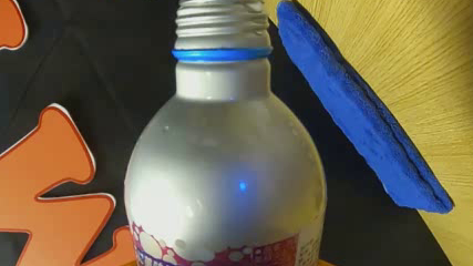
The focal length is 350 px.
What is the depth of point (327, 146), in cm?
54.5
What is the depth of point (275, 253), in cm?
8.8
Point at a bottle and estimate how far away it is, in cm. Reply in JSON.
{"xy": [224, 185], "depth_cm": 8.5}
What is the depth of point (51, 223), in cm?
52.0
